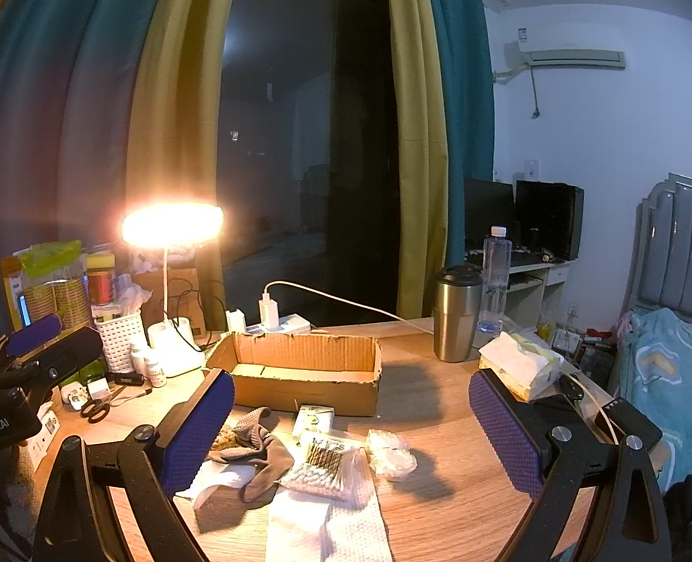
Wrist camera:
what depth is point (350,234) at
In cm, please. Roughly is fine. 114 centimeters.
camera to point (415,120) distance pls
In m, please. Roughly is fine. 0.95 meters.
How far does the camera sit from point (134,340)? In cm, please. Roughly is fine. 43 centimeters.
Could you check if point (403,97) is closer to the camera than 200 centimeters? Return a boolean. True
